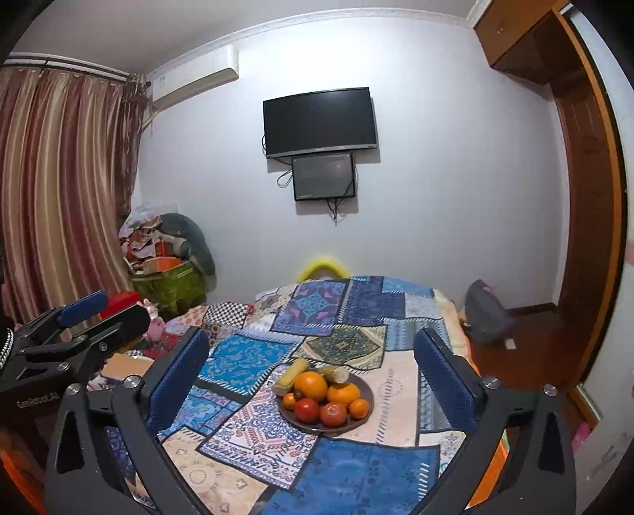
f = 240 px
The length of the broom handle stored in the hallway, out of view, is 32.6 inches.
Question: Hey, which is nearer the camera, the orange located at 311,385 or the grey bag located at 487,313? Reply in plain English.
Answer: The orange is closer.

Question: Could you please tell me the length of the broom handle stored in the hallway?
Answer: 32.6 inches

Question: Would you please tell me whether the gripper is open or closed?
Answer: The gripper is open.

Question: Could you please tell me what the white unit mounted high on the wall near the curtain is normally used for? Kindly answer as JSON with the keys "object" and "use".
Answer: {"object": "air conditioner", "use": "cooling or heating the air in a room"}

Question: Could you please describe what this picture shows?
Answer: A robot gripper reaches towards a dark plate of fruit on a patchwork-patterned cover, in a room with striped curtains, a wall-mounted screen and a wooden doorway.

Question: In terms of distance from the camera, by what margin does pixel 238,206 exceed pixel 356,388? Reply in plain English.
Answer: 1.296m, approximately.

